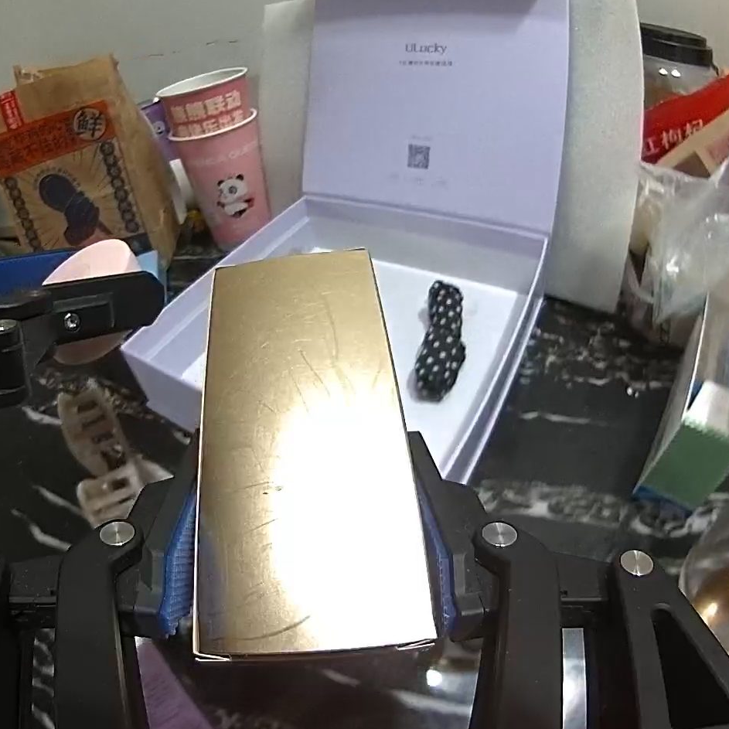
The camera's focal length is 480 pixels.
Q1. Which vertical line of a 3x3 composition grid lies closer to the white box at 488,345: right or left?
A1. Right

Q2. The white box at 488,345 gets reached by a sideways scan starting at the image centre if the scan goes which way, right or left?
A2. Right

